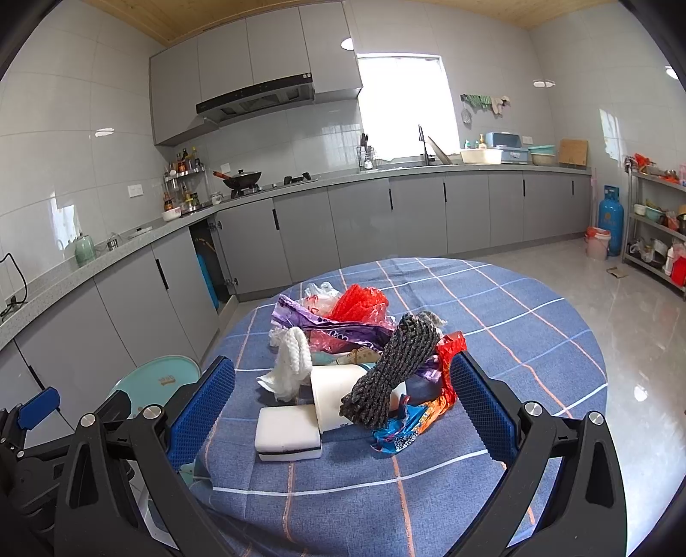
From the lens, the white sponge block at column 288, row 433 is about 20 cm away.
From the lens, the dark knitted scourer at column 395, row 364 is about 21 cm away.
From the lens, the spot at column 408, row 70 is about 189 cm away.
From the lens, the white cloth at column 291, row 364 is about 24 cm away.
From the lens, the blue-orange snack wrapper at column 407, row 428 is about 20 cm away.
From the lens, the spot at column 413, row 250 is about 196 cm away.
